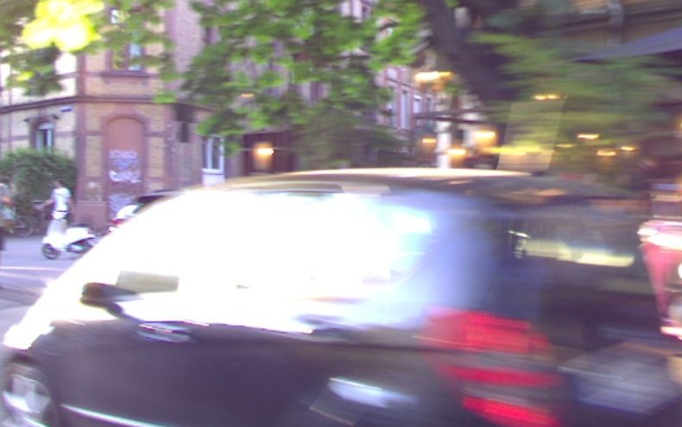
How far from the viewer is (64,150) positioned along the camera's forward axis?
30.3m

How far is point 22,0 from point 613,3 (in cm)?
1083

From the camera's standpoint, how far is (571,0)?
10.3 m

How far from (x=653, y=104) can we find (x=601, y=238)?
5.16 meters

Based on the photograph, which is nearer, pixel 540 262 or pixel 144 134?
pixel 540 262

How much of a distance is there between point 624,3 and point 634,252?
1298 cm

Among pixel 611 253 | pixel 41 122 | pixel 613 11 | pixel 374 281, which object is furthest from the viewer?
pixel 41 122

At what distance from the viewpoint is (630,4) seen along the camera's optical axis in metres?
15.1

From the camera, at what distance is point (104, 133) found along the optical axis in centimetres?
2977

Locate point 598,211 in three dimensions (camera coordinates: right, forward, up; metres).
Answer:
(0.98, 3.18, 0.01)

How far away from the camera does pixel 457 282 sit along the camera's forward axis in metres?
4.55

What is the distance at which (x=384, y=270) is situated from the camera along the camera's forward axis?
499 cm

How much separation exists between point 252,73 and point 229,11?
3.63ft

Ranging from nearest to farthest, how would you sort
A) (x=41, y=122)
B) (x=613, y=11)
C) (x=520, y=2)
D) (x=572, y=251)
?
(x=572, y=251)
(x=520, y=2)
(x=613, y=11)
(x=41, y=122)

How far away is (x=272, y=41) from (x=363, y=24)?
235 centimetres

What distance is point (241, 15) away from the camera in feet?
48.4

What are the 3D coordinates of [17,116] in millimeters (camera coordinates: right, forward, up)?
(-11789, 32786, 3494)

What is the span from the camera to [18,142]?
3278cm

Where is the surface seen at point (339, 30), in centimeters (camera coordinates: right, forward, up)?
(0, 1522, 314)

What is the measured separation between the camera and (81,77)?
97.0ft

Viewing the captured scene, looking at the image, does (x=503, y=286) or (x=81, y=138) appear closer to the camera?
(x=503, y=286)

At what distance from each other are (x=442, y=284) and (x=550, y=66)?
14.5 feet

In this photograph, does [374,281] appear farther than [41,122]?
No
